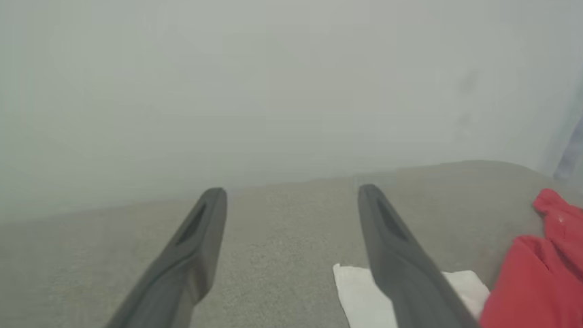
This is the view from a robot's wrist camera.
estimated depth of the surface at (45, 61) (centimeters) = 45
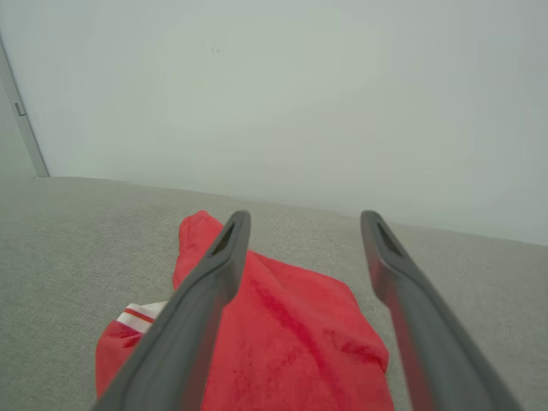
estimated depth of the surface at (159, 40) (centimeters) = 63
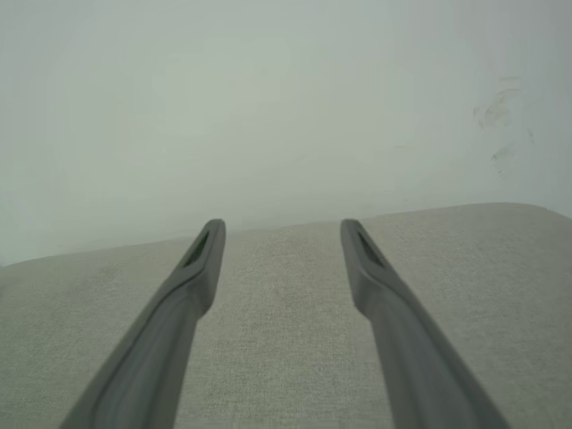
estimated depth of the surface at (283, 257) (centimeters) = 41
